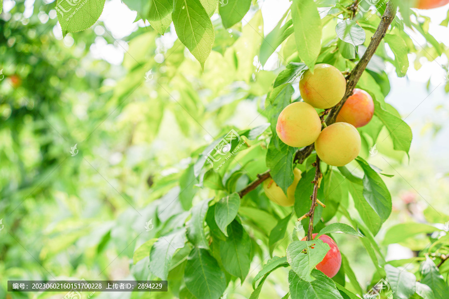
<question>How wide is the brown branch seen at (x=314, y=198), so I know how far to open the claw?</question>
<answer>About 5mm</answer>
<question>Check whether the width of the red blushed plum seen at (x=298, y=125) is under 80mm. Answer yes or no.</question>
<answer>Yes</answer>
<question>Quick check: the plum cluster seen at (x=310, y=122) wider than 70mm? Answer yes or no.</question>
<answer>Yes</answer>
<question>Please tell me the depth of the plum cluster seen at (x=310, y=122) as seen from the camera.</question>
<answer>About 336mm</answer>
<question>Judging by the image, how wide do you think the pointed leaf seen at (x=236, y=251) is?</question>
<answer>About 33mm</answer>
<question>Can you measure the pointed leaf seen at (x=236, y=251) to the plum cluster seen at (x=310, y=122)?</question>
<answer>About 158mm</answer>
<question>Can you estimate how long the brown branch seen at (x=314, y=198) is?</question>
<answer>About 81mm</answer>
